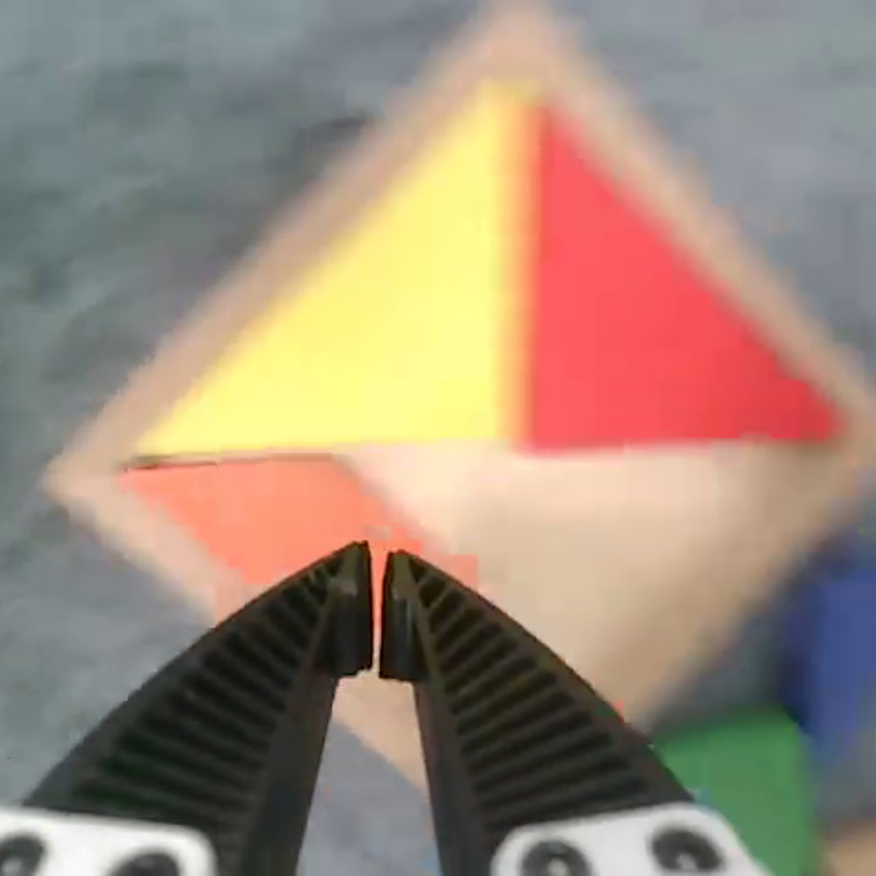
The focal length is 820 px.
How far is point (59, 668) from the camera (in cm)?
16.2
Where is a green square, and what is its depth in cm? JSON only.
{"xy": [745, 765], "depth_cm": 17.2}
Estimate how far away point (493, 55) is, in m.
0.155
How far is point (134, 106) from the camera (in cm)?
15.5
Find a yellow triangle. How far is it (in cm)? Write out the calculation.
Pixel: (385, 351)
Edge pixels: (320, 261), (503, 437)
Size in the image = √((503 − 320)² + (437 − 261)²) = 254 px
Real size ≈ 4.8 cm
Depth = focal length × real size ÷ size in the image = 820 × 4.8 ÷ 254 = 15.5 cm
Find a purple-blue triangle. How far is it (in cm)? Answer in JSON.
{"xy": [867, 606], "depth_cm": 17.2}
